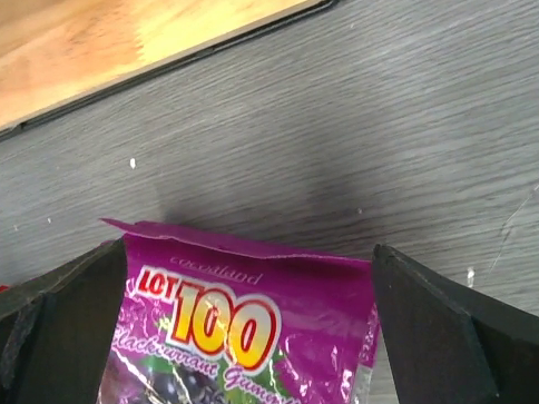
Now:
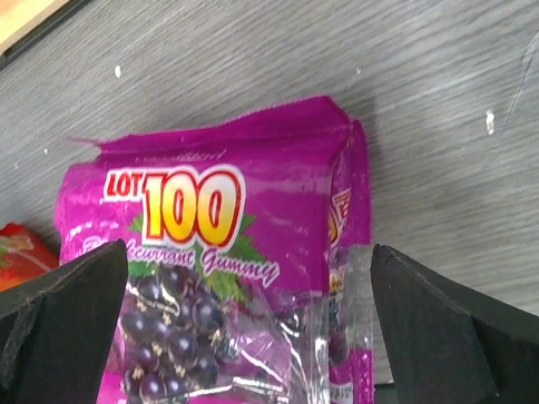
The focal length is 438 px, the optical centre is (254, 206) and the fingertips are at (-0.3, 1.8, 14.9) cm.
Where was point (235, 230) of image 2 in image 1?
[265, 361]
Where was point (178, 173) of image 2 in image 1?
[215, 290]
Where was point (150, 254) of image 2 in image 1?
[172, 353]
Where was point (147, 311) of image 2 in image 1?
out of view
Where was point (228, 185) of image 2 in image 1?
[265, 317]
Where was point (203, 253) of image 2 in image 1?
[227, 369]
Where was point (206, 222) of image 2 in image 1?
[237, 343]
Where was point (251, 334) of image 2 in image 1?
out of view
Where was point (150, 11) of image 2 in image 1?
[172, 117]
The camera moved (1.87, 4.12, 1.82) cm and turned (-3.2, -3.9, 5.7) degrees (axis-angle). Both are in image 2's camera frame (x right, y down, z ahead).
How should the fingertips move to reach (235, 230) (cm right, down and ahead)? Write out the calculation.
Same point in image 1: (265, 361)
Lens distortion: small
Corrected for the turn = (265, 361) rotated by (3.2, 3.9, -5.7) degrees = (308, 331)
Disparity in y = 331 - 230 = 101 px
Pixels from centre = 331 - 206 = 125 px
Depth = (focal length * move down - pixels from centre * move ahead) / disparity = (438 * 4.12 - 125 * 1.82) / 101 = (1804.56 - 227.5) / 101 = 1577.06 / 101 = 15.6 cm
Right of the camera = (x - centre x) * depth / focal length = (235 - 254) * 15.6 / 438 = -0.7 cm
Down from the camera = (y - centre y) * depth / focal length = (230 - 206) * 15.6 / 438 = 0.9 cm
Offset = (right, down, depth) - fingertips = (-0.7, 0.9, 15.6) - (-0.3, 1.8, 14.9) = (-0.4, -0.9, 0.7) cm
Between the fingers? maybe
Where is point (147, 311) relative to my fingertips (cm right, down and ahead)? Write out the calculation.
Same point in image 1: out of view, so can't triangulate
Estimated depth ≈ 17.8 cm
Right of the camera = (x - centre x) * depth / focal length = (147 - 254) * 17.8 / 438 = -4.3 cm
Down from the camera = (y - centre y) * depth / focal length = (311 - 206) * 17.8 / 438 = 4.3 cm
Offset = (right, down, depth) - fingertips = (-4.3, 4.3, 17.8) - (-0.3, 1.8, 14.9) = (-4.0, 2.5, 2.9) cm
Between the fingers? no
